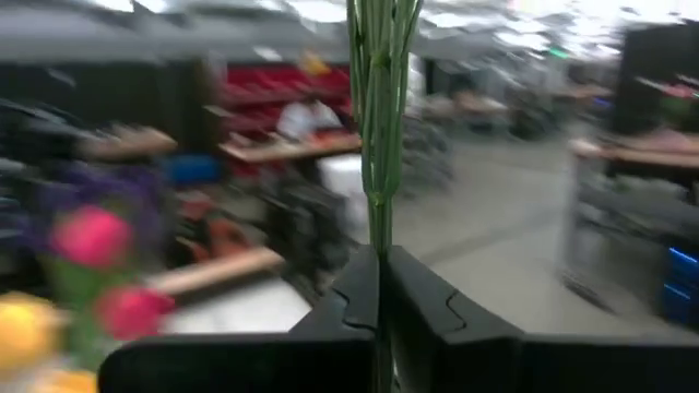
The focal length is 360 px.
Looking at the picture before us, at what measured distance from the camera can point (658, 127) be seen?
2.21m

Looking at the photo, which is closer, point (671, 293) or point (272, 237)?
point (671, 293)

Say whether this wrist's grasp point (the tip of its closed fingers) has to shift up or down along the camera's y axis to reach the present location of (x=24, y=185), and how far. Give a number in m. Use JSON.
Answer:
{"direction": "up", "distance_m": 0.035}

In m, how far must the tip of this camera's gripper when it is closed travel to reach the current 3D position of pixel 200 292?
0.75

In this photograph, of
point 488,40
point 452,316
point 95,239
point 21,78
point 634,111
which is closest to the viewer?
point 452,316

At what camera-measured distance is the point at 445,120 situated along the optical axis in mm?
4300

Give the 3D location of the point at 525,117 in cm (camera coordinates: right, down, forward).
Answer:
(256.0, -119.0, 515.8)

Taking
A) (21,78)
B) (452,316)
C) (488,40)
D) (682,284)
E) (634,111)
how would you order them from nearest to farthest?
(452,316), (682,284), (634,111), (21,78), (488,40)

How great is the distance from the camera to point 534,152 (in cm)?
534.4

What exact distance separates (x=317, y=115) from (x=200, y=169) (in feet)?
4.80

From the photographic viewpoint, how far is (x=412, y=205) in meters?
3.82

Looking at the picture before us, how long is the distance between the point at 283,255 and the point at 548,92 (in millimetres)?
4470

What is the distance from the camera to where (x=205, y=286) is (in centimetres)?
76.7

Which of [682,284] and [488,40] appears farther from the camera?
[488,40]

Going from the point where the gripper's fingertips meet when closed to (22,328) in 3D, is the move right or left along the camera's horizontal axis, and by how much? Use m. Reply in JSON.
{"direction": "left", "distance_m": 0.208}

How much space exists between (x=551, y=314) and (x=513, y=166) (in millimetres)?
3500

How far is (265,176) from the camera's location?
3402 mm

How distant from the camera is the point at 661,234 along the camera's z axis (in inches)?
81.75

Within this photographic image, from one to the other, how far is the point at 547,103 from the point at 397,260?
19.047 ft

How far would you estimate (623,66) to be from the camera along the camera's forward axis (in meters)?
2.21

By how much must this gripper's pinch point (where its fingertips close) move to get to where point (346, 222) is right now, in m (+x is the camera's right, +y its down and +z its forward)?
(-0.049, 0.169, 2.673)

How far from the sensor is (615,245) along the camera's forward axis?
2.59m

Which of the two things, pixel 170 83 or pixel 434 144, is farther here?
pixel 434 144

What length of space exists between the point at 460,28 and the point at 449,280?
3975 millimetres

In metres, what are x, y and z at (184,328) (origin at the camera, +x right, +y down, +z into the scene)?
(-0.312, 0.242, 0.653)

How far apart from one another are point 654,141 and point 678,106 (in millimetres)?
290

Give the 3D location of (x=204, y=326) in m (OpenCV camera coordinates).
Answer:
(-0.274, 0.240, 0.654)
